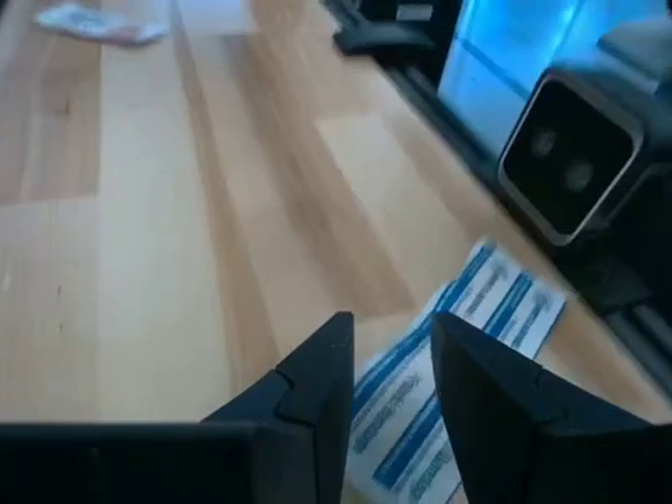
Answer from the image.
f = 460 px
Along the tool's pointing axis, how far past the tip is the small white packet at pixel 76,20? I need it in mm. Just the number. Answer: 187
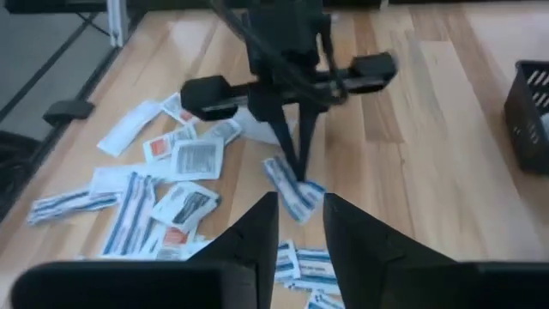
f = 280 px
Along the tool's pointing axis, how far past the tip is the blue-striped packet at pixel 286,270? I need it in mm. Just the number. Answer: 87
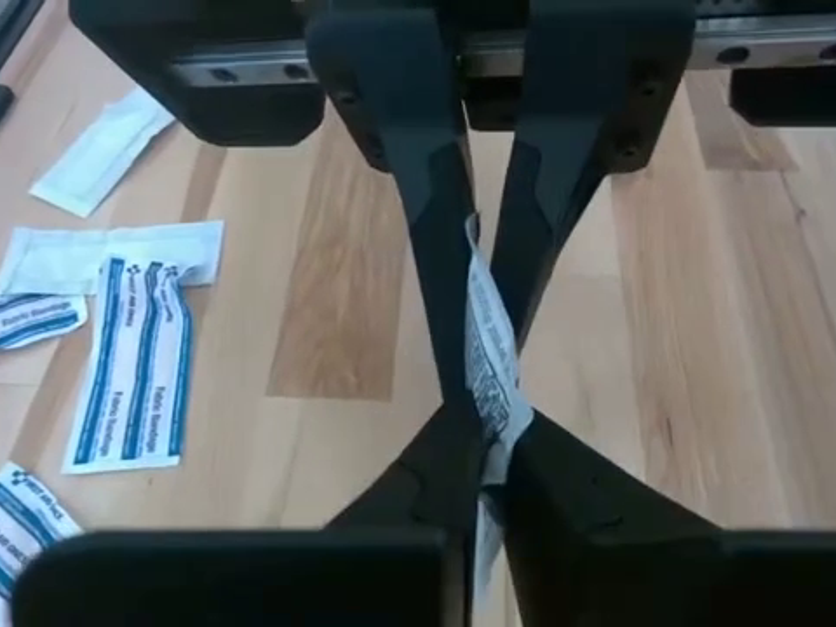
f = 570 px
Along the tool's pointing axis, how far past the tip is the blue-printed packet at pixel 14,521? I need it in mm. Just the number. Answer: 48
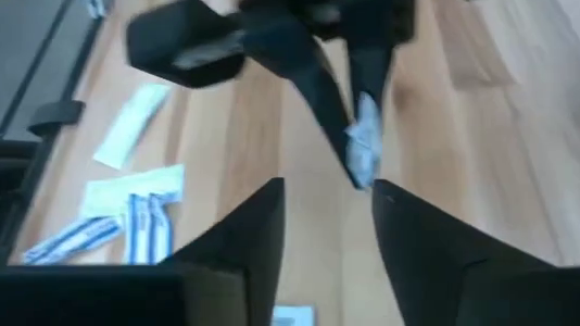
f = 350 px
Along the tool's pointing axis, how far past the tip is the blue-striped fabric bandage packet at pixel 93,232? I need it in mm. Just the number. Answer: 128
